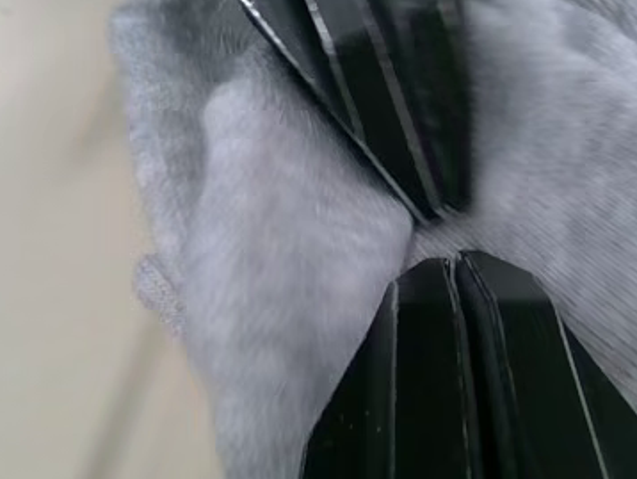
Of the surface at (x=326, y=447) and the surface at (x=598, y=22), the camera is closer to the surface at (x=326, y=447).
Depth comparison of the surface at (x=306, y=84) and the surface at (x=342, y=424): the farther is the surface at (x=306, y=84).
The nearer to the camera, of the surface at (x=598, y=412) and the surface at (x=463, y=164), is the surface at (x=598, y=412).
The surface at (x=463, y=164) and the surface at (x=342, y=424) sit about 2 inches from each other.
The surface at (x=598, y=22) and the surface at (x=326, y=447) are 3 inches apart.
